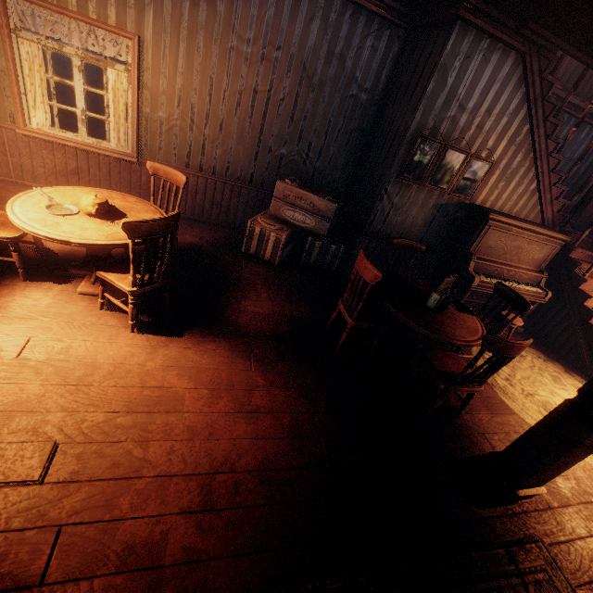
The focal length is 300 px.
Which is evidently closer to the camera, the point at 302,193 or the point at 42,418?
the point at 42,418

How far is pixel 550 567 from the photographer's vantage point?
2.32 metres

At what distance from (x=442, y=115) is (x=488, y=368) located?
357 centimetres

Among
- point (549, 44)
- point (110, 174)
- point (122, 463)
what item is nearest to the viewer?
point (122, 463)

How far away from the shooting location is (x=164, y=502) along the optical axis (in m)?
1.95

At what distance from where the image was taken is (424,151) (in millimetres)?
4453

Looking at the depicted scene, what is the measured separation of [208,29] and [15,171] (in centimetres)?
373

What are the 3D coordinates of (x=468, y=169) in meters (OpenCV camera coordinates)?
(2.76, -2.05, 4.76)

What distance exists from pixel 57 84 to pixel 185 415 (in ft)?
80.5

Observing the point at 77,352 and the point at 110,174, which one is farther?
the point at 110,174

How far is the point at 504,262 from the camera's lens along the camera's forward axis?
5375 mm

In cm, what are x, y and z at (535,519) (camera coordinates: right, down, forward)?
(213, 199, 265)

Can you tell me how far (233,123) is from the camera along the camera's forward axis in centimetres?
492

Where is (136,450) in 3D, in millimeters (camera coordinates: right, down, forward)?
(-1157, 1117, 2146)

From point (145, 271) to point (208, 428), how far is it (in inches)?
59.8

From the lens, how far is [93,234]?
2771 millimetres

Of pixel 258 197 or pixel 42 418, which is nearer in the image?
pixel 42 418

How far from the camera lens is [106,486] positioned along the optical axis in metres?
1.92

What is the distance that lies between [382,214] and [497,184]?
206cm

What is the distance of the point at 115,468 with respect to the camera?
202 centimetres

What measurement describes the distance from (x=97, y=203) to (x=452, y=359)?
414 cm

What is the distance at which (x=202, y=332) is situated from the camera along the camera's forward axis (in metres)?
3.31

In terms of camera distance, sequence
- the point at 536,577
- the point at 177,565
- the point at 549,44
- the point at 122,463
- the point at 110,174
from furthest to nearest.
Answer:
the point at 110,174
the point at 549,44
the point at 536,577
the point at 122,463
the point at 177,565
